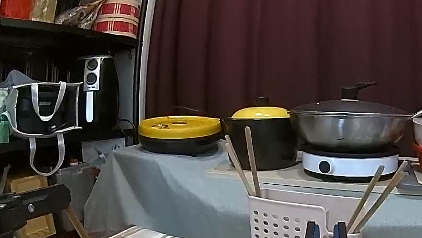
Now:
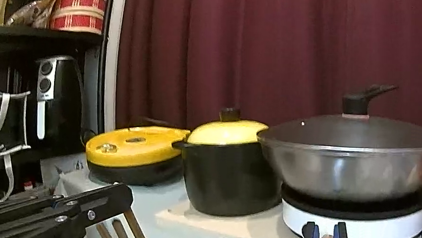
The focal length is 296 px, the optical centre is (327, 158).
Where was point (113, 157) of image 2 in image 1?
[167, 132]
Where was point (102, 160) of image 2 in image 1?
[159, 134]
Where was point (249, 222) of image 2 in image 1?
[278, 171]
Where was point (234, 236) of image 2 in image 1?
[268, 179]
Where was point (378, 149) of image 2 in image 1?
[365, 113]
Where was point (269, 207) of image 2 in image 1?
[291, 165]
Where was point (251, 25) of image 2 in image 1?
[266, 35]
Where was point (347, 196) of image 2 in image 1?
[346, 142]
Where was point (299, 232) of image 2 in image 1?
[315, 169]
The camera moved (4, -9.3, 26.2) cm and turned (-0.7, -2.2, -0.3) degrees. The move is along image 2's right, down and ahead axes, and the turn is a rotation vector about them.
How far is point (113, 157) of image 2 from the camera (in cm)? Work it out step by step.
Match in image 1: (167, 132)
Lens distortion: too large to triangulate
Depth ≈ 54.8 cm
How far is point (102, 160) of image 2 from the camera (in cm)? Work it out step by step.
Match in image 1: (159, 134)
Lens distortion: too large to triangulate
Depth ≈ 54.2 cm
